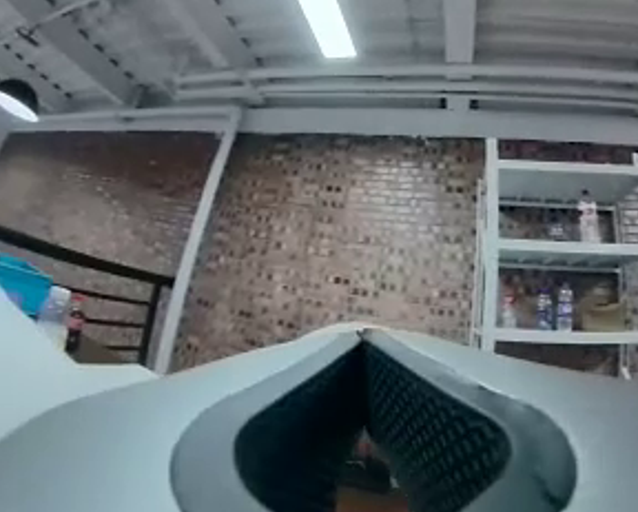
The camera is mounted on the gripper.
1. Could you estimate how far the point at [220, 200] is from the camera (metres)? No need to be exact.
2.89 m.
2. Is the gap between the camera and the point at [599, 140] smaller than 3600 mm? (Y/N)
Y.
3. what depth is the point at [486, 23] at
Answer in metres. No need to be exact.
1.74 m.
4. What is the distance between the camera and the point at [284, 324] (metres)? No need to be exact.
2.49 m.
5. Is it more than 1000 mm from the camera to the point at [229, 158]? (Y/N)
Y.
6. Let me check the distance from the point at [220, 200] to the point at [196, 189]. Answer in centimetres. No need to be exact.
34 cm.
